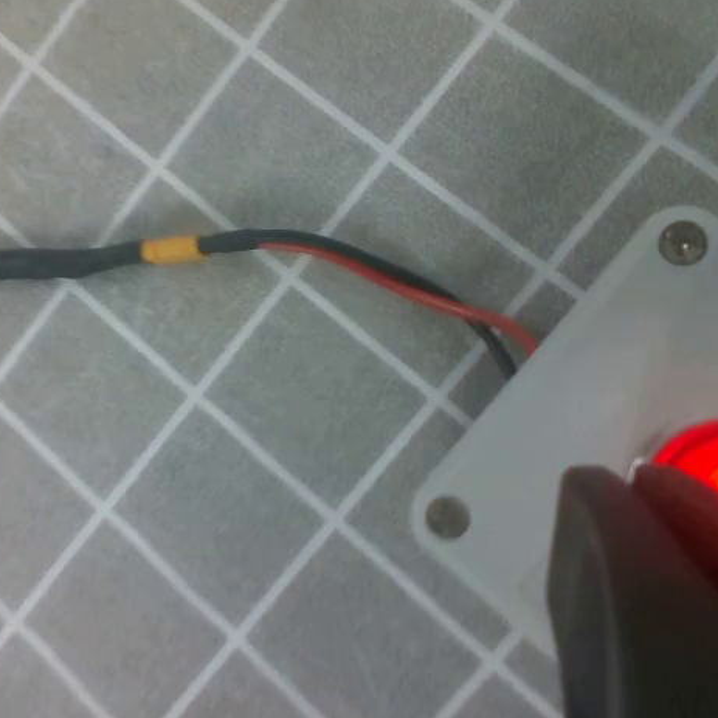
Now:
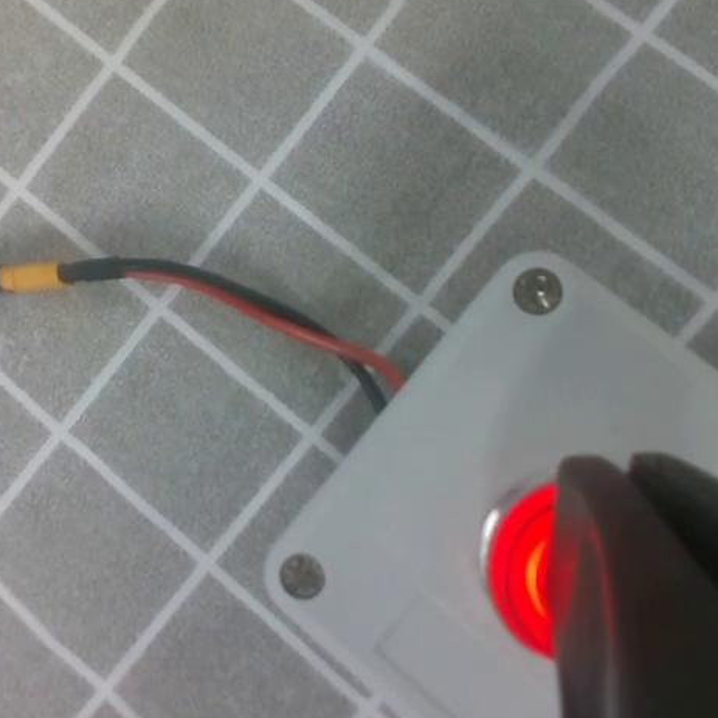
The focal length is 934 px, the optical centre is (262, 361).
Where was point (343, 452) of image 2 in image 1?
[469, 413]
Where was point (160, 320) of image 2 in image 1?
[290, 288]
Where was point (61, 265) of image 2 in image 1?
[199, 238]
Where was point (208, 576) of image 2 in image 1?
[336, 532]
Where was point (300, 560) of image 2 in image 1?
[445, 502]
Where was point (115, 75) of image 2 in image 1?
[250, 58]
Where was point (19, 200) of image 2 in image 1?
[158, 179]
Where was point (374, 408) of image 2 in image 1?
[501, 370]
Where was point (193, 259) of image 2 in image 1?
[323, 230]
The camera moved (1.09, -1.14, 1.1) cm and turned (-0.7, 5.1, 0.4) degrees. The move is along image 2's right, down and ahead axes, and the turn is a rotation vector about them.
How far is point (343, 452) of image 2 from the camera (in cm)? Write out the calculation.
Same point in image 1: (469, 413)
Lens distortion: small
With the camera's turn undone = (469, 413) rotated by (0.7, -5.1, -0.4) degrees = (383, 400)
Parallax in y = 400 - 452 = -52 px
Pixels from centre = 400 - 361 = 39 px
Depth = (focal length * move down - pixels from centre * move ahead) / parallax = (934 * (-1.14) - 39 * 1.1) / (-52) = (-1064.76 - 42.9) / (-52) = -1107.66 / (-52) = 21.3 cm
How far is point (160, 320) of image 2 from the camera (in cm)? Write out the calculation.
Same point in image 1: (290, 288)
Lens distortion: small
With the camera's turn undone = (290, 288) rotated by (0.7, -5.1, -0.4) degrees = (206, 276)
Parallax in x = 206 - 160 = 46 px
Pixels from centre = 206 - 262 = -56 px
Depth = (focal length * move right - pixels from centre * move ahead) / parallax = (934 * 1.09 - (-56) * 1.1) / 46 = (1018.06 - (-61.6)) / 46 = 1079.66 / 46 = 23.5 cm
